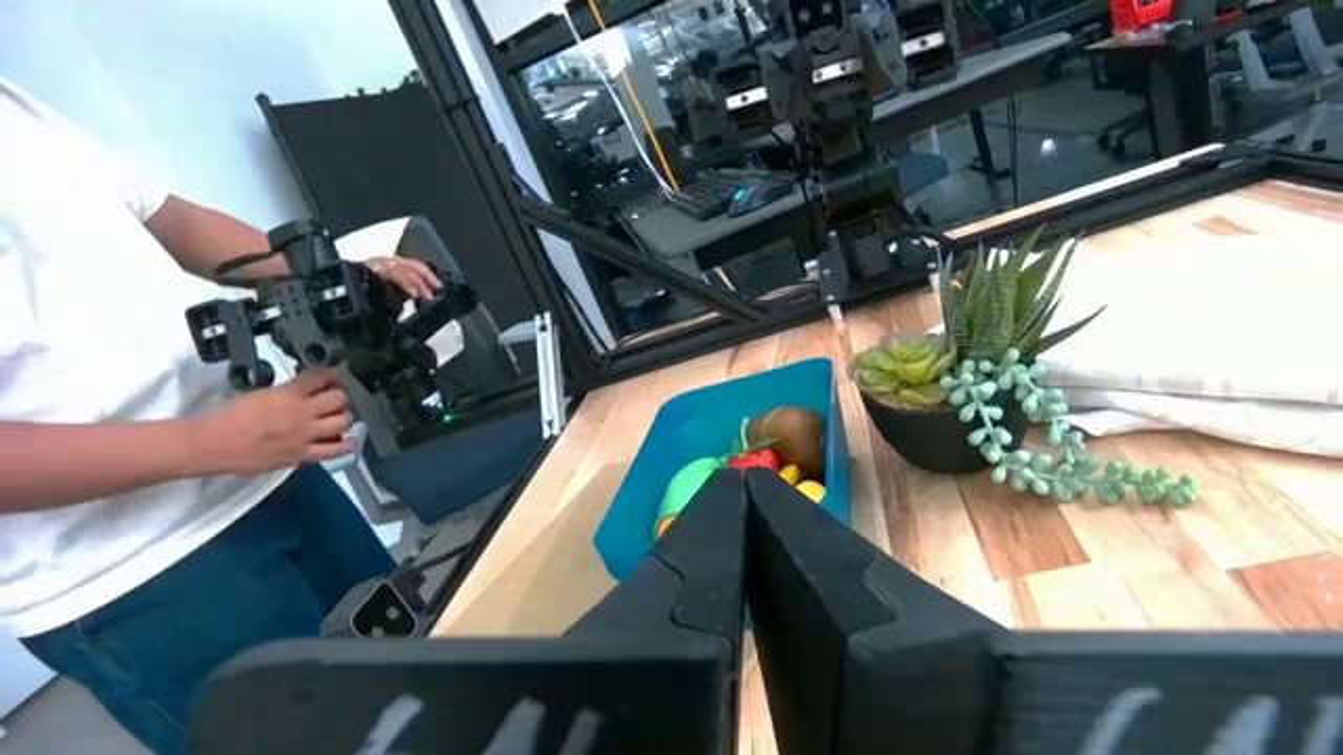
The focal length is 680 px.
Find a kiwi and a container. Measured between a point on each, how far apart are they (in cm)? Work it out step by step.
Kiwi: at (790, 426), depth: about 43.4 cm
Container: at (697, 422), depth: about 50.0 cm
Difference in the image plane: about 5.8 cm
Depth difference = 50.0 - 43.4 = 6.6 cm
Straight-line distance = sqrt(difference in the image plane^2 + depth difference^2) = sqrt(5.8^2 + 6.6^2) = 8.8 cm
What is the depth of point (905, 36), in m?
0.517
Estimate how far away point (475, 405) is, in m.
0.915
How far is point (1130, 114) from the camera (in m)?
3.423
